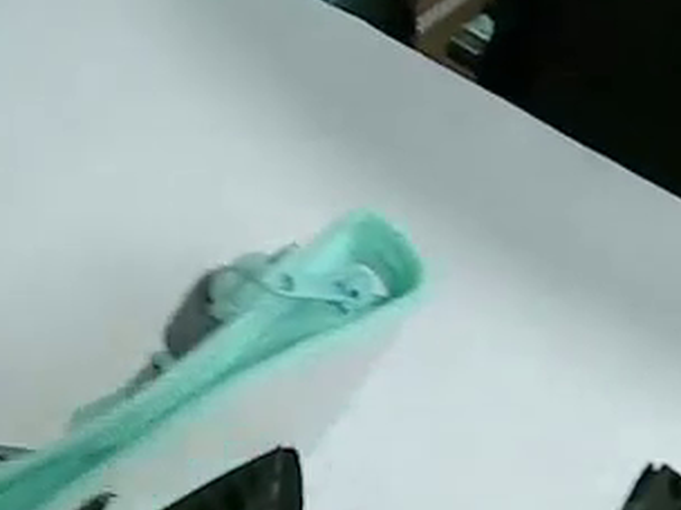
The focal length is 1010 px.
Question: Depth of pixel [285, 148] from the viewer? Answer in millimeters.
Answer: 529mm

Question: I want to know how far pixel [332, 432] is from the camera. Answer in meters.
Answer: 0.432m

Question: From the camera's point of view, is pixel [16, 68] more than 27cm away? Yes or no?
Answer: Yes

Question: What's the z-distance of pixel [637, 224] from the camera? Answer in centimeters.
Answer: 51.1cm

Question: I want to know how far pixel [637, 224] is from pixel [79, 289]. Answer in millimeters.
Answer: 276mm

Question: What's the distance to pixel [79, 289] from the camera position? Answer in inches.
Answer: 18.4in

